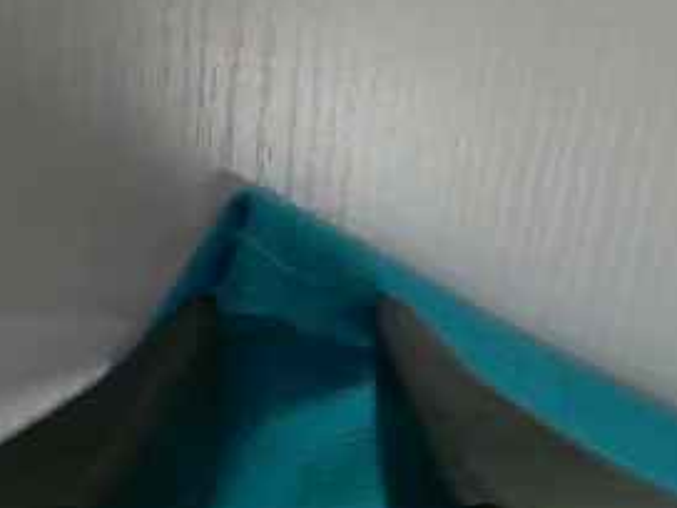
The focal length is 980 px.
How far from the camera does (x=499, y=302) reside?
17.7 cm

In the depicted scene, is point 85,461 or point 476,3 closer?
point 85,461

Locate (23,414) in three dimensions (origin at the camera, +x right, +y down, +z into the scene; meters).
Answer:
(-0.031, 0.016, 0.095)

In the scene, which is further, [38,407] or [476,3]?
[476,3]

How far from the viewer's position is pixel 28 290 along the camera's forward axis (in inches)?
5.65

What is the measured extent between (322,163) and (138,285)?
1.36 inches

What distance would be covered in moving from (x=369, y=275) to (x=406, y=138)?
23 mm

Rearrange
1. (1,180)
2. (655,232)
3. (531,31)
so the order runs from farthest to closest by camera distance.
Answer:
(655,232), (531,31), (1,180)

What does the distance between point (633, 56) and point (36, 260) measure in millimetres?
106

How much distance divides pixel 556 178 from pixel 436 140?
0.084 feet

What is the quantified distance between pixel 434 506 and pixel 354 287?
2.28 inches

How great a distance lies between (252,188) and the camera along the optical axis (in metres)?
0.151

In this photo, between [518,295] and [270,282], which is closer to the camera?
[270,282]

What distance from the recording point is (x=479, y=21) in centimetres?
15.6

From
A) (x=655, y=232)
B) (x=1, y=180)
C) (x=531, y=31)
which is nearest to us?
(x=1, y=180)

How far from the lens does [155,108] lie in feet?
0.463

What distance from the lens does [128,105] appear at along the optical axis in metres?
0.140

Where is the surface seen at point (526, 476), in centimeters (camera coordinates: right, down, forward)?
(1.6, 1.9, 8.6)

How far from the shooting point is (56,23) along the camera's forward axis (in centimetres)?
13.2

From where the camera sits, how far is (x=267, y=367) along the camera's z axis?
0.491 feet

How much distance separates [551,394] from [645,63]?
0.203ft

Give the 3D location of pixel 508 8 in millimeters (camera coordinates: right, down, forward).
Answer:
(28, -40, 158)

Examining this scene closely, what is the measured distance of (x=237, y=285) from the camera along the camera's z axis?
0.489 ft
